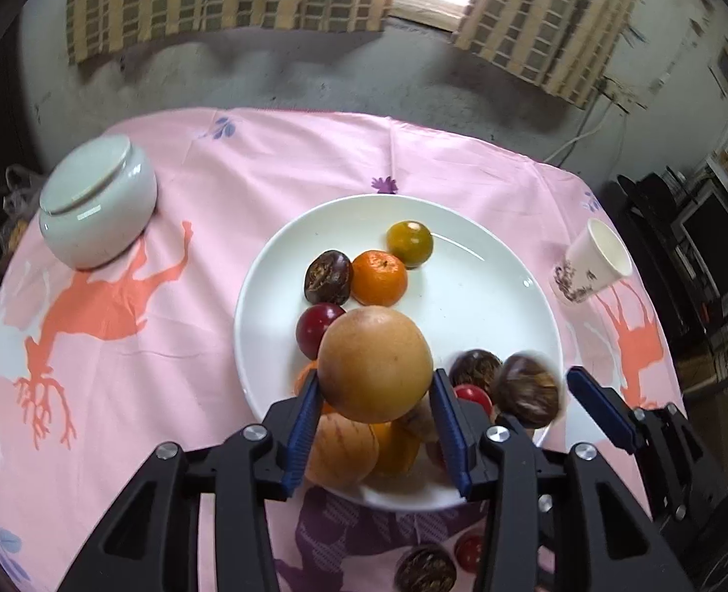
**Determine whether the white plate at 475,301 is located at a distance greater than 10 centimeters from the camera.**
yes

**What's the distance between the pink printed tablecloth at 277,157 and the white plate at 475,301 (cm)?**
26.0

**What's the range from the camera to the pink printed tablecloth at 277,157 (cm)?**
31.0

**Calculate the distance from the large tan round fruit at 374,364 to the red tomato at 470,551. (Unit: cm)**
16.4

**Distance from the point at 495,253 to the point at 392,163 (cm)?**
16.0

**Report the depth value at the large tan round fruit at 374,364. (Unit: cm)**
10.0

